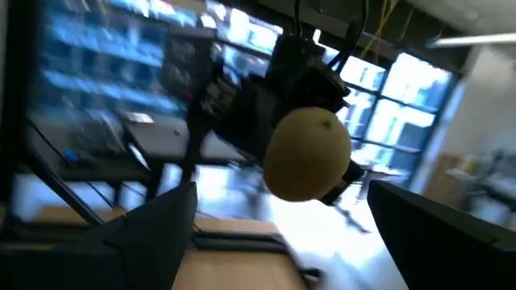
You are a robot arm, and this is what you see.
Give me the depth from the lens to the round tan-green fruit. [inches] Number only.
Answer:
5.7
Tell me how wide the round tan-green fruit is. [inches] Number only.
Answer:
1.9
